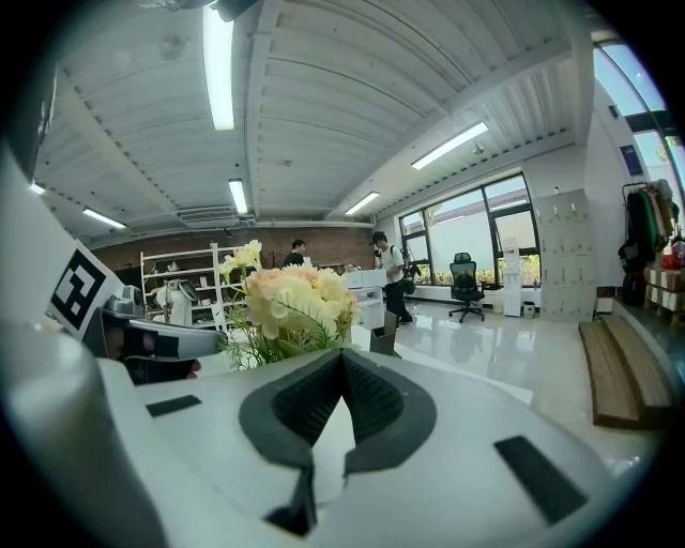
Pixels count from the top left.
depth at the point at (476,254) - 2814 mm
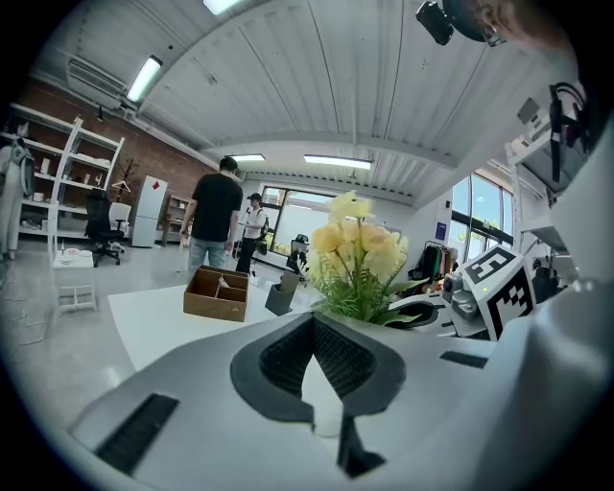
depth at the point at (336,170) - 3262 mm
